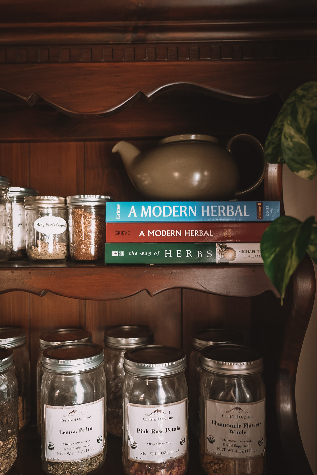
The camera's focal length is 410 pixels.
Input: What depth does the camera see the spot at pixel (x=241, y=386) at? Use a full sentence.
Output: In camera coordinates, the spot at pixel (x=241, y=386) has a depth of 517 mm.
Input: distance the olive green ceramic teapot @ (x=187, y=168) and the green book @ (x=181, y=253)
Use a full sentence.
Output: The straight-line distance between the olive green ceramic teapot @ (x=187, y=168) and the green book @ (x=181, y=253) is 111 mm.
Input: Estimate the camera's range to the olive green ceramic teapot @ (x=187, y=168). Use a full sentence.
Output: Relative to the camera, the olive green ceramic teapot @ (x=187, y=168) sits at a depth of 529 mm.
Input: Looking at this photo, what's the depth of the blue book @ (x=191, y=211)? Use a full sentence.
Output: In camera coordinates, the blue book @ (x=191, y=211) has a depth of 524 mm.
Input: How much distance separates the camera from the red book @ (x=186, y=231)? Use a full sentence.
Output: The distance between the lens and the red book @ (x=186, y=231) is 519 mm.
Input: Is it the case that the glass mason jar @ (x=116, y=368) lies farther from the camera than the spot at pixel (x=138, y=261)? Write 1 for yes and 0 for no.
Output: 1
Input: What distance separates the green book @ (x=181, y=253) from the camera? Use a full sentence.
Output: The green book @ (x=181, y=253) has a depth from the camera of 511 mm.
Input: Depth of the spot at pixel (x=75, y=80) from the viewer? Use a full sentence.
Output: The image puts the spot at pixel (x=75, y=80) at a depth of 483 mm.
